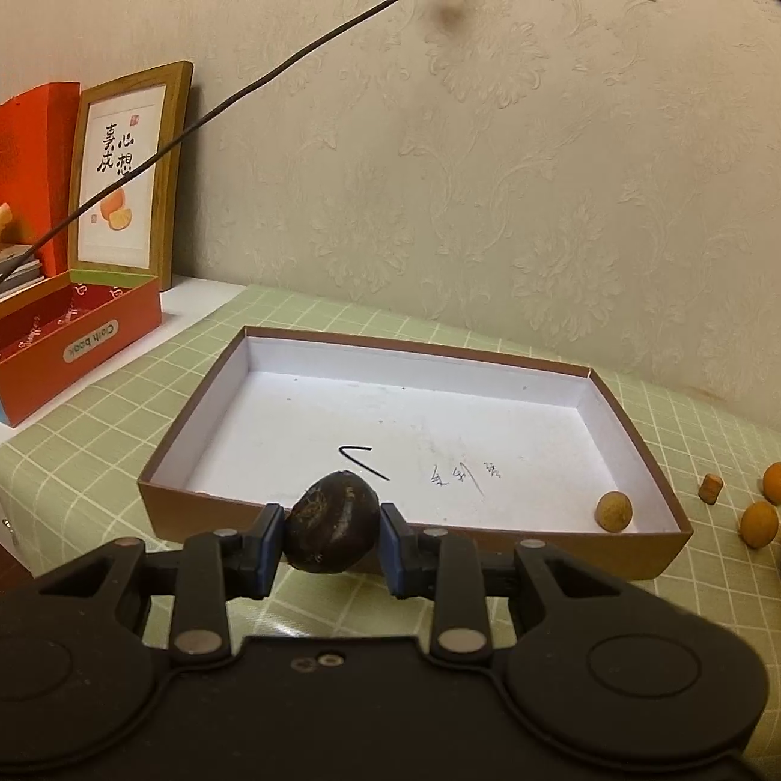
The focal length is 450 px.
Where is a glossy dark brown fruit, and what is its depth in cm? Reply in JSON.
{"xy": [332, 520], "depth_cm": 13.4}
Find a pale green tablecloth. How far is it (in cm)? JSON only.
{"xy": [103, 445], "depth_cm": 30.8}
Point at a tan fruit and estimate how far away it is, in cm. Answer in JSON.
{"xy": [613, 511], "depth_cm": 25.1}
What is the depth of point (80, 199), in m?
0.616
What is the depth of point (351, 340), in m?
0.392
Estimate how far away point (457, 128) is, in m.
0.434
